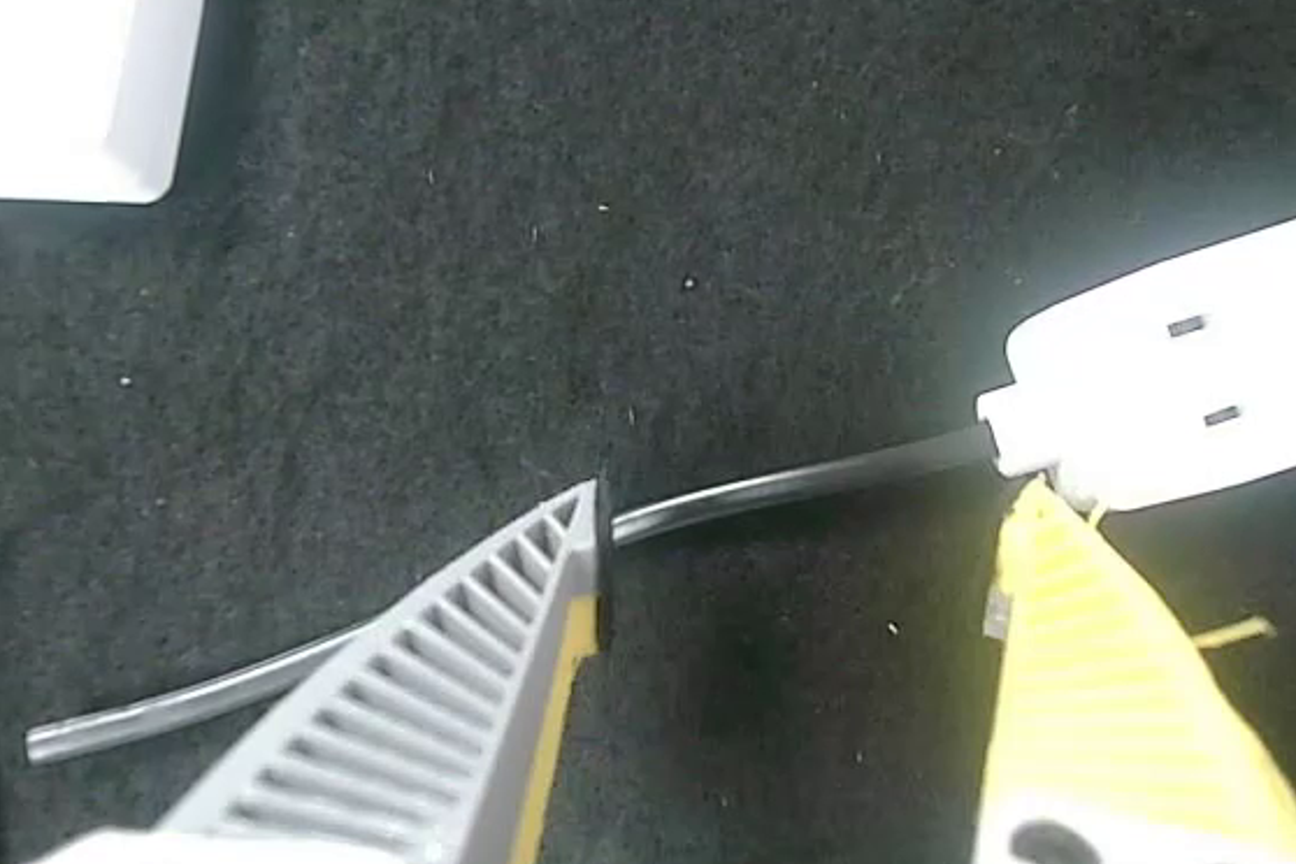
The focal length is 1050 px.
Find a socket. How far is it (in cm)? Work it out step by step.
Location: (1227, 363)
Edge pixels: (1174, 259), (1248, 482)
Span in pixels = √((1248 − 1174)² + (482 − 259)²) = 235 px
Physical span ≈ 3.0 cm
Distance = focal length × physical span ÷ span in pixels = 1050 × 3.0 ÷ 235 = 13.4 cm
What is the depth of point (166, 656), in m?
0.147
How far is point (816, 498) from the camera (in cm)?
15.1
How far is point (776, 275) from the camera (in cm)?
15.9
